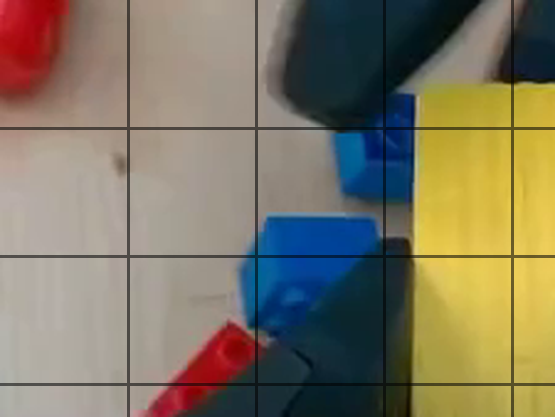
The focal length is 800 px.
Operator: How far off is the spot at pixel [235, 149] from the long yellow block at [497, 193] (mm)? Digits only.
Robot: 179
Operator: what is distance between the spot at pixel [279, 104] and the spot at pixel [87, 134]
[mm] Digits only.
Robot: 66
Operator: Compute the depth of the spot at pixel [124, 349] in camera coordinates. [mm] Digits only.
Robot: 225
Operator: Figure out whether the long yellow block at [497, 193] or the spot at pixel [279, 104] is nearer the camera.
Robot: long yellow block at [497, 193]
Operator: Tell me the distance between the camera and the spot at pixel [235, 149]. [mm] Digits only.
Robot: 269
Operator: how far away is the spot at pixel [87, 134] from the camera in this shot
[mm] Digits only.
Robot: 256
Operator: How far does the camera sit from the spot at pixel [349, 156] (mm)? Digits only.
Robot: 264
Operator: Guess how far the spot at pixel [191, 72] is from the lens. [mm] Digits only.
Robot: 281
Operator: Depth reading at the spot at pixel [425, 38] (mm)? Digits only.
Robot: 82
